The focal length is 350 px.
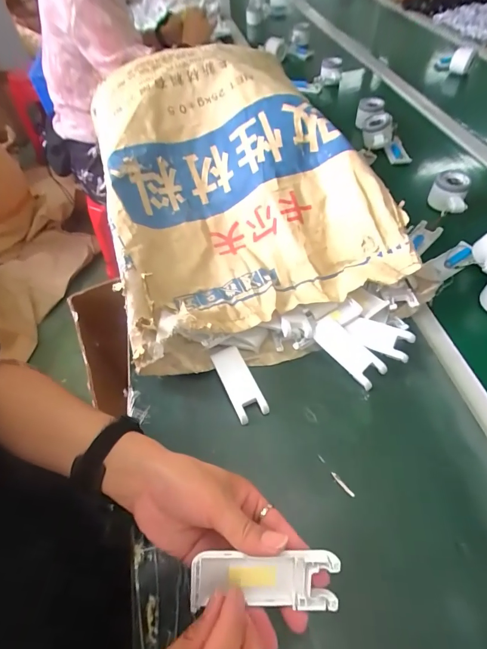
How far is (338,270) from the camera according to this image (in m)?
0.529

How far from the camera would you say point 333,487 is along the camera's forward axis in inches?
15.37

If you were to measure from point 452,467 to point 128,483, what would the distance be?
1.123ft

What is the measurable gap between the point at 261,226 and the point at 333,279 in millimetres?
143

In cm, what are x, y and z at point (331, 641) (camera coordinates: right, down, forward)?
(7.8, 28.1, 31.3)

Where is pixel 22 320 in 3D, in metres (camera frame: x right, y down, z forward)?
(-1.032, -0.021, 1.654)

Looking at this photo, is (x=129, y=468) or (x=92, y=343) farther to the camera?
(x=92, y=343)

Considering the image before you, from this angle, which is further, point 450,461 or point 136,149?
point 136,149

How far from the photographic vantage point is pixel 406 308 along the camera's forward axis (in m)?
0.513

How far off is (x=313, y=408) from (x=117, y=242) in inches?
14.21

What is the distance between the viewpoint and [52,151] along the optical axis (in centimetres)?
117.4

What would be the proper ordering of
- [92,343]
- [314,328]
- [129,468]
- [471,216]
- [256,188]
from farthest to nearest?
[92,343], [471,216], [256,188], [314,328], [129,468]

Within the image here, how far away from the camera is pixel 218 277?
543 mm

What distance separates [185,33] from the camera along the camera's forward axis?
1.282 m

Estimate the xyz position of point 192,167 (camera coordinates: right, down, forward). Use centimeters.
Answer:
(-9.1, -27.9, 63.0)

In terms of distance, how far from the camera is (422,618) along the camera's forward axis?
0.318 m

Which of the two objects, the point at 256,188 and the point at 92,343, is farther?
the point at 92,343

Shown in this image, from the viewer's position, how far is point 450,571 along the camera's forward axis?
33.5 centimetres

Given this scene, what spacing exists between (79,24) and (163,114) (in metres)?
0.532

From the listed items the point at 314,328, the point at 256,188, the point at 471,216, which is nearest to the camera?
the point at 314,328

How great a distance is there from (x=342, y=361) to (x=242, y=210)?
0.286 meters

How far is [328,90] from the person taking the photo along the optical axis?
112.7cm

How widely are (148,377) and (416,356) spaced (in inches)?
13.89
